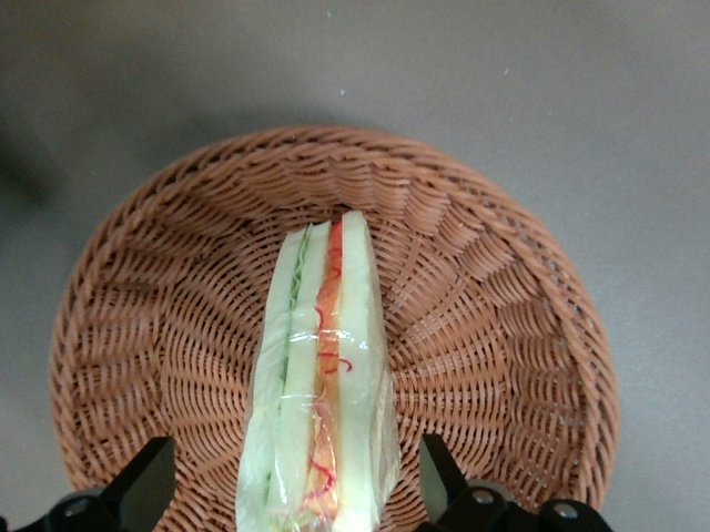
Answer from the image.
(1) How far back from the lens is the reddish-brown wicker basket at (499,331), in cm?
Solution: approx. 23.9 cm
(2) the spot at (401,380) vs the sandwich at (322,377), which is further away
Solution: the spot at (401,380)
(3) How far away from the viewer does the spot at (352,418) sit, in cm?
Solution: approx. 15.8 cm
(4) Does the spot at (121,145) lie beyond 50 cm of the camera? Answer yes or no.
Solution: no
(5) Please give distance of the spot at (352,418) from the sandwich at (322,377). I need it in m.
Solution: approx. 0.019 m
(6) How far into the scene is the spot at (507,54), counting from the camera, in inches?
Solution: approx. 9.1 in
